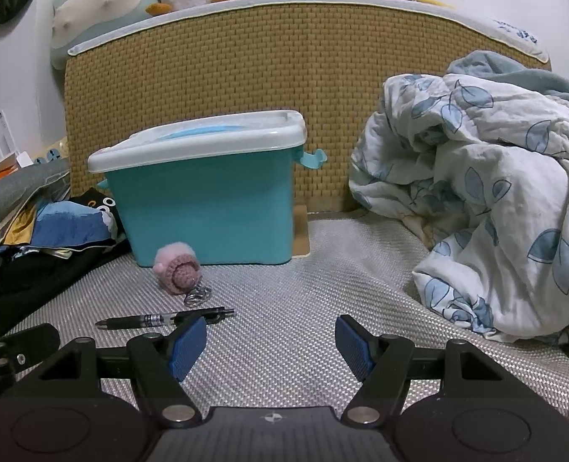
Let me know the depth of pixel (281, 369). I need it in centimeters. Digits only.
21.9
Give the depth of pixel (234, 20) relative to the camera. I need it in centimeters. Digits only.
49.3
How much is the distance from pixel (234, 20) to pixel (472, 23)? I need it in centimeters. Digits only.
50.2
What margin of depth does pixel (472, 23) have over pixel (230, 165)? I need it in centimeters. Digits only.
15.2
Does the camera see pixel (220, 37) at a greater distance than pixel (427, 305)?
yes
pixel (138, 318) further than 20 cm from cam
yes
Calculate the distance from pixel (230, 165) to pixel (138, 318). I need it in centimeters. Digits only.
18.1
